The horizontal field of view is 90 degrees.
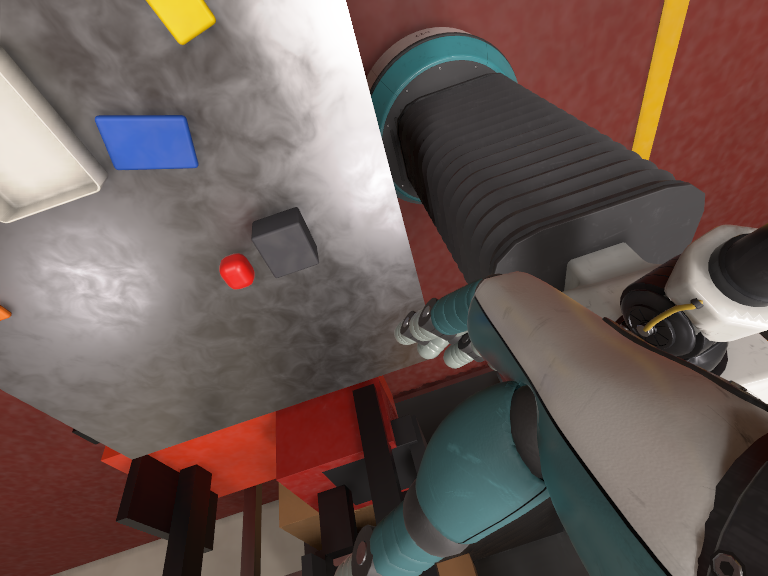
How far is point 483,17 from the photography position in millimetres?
1275

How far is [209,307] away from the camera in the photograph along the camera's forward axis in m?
0.817

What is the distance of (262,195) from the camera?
2.220 feet

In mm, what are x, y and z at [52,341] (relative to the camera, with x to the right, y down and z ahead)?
(-680, 110, 788)

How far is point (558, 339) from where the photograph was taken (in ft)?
0.307

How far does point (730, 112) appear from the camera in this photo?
1.734 m

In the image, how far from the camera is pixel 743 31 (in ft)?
4.912

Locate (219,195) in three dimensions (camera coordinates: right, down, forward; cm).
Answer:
(-28.3, -15.9, 66.0)

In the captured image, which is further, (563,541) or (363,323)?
(563,541)

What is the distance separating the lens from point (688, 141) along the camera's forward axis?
5.876ft

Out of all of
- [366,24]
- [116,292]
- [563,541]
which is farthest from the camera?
[563,541]

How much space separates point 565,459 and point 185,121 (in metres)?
0.651

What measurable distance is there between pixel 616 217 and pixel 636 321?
0.851ft

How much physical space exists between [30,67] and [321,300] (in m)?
0.582

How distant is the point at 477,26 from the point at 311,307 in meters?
1.117

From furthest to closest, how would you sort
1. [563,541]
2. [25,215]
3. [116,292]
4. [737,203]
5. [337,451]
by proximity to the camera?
[563,541] > [737,203] > [337,451] > [116,292] > [25,215]

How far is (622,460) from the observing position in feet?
0.216

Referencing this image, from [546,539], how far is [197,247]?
3.088m

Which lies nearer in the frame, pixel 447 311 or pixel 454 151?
pixel 447 311

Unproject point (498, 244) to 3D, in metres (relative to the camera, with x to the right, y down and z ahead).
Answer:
(0.203, -0.077, 0.682)

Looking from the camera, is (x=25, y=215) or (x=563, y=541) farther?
(x=563, y=541)

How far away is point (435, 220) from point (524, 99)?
14.71 inches

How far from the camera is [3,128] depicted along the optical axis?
529mm
